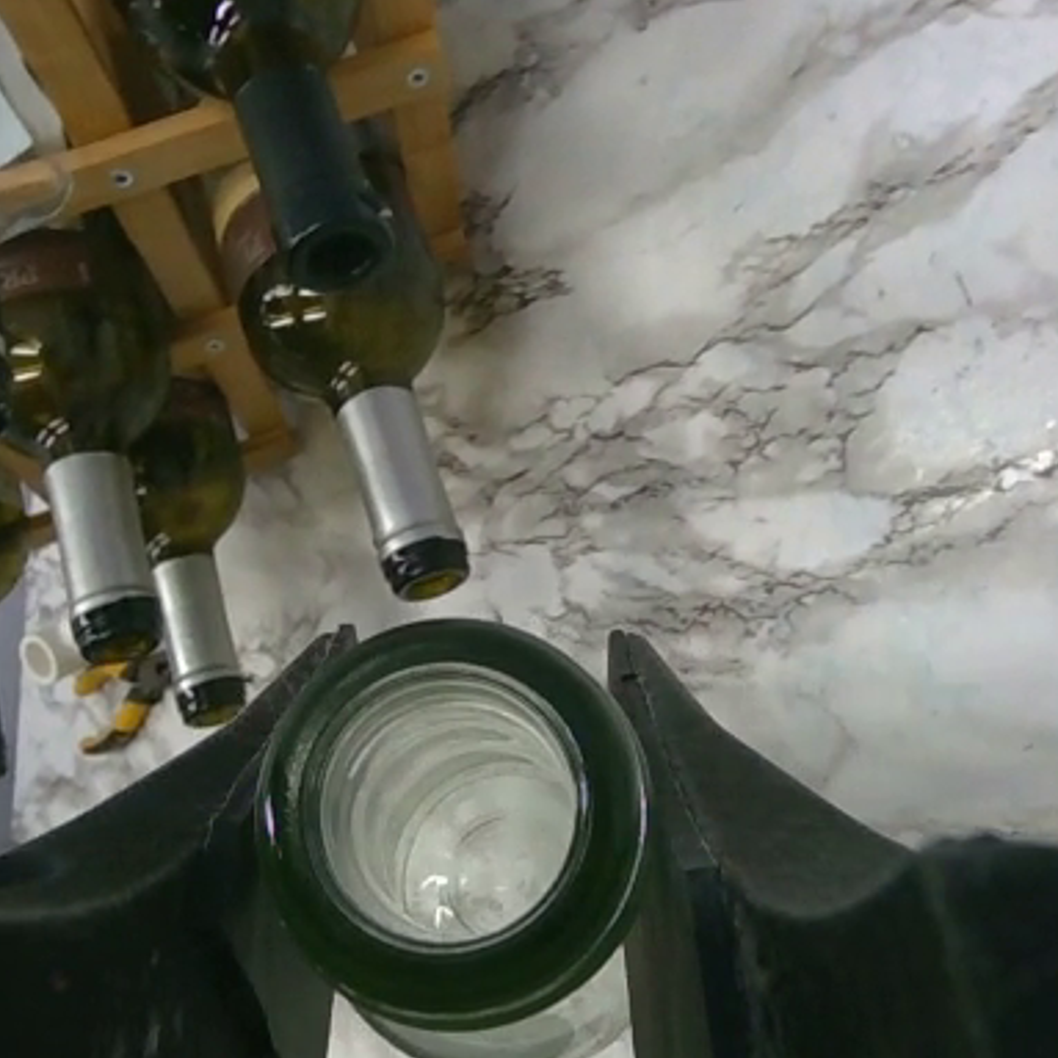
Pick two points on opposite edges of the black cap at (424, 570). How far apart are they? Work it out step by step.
Real size ≈ 2.7 cm
Edges: (389, 582), (468, 556)
Apparent size = √((468 − 389)² + (582 − 556)²) = 83 px
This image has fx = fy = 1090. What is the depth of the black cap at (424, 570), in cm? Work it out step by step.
Depth = focal length × real size / apparent size = 1090 × 2.7 / 83 = 35.5 cm
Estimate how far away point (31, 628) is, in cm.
81.2
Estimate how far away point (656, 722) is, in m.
0.112
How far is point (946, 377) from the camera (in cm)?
31.8
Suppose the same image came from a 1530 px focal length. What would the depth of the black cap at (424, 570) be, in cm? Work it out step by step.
Depth = focal length × real size / apparent size = 1530 × 2.7 / 83 = 49.8 cm
